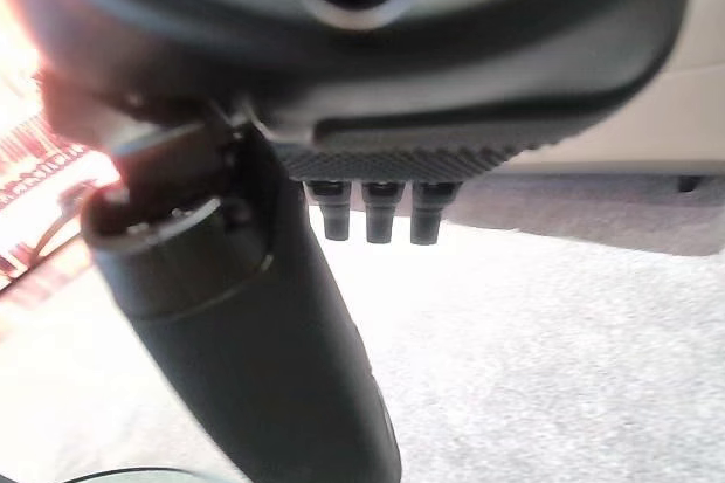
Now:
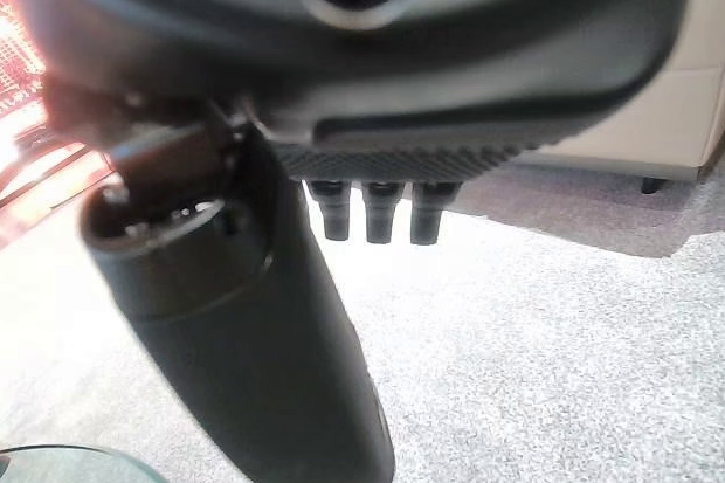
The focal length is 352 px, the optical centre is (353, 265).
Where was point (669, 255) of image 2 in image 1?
[718, 252]
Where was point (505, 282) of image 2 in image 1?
[546, 293]
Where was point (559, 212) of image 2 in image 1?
[593, 218]
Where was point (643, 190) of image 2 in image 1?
[680, 188]
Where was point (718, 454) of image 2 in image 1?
out of view
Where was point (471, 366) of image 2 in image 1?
[521, 382]
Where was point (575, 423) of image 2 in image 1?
[641, 435]
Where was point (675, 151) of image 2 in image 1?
[708, 146]
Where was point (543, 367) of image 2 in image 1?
[598, 378]
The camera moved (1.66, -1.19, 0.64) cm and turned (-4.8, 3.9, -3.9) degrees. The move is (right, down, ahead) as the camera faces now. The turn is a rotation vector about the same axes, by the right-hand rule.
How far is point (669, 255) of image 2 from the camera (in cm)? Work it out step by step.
Same point in image 1: (718, 252)
Lens distortion: small
Corrected for the turn = (718, 252) rotated by (4.8, -3.9, 3.9) degrees = (674, 247)
Disparity in y = 247 - 255 = -8 px, too small to triangulate
Depth by eye ≈ 50.6 cm
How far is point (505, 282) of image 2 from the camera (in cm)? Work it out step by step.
Same point in image 1: (546, 293)
Lens distortion: small
Corrected for the turn = (546, 293) rotated by (4.8, -3.9, 3.9) degrees = (514, 275)
Disparity in x = 514 - 505 = 9 px, too small to triangulate
Depth by eye ≈ 58.6 cm
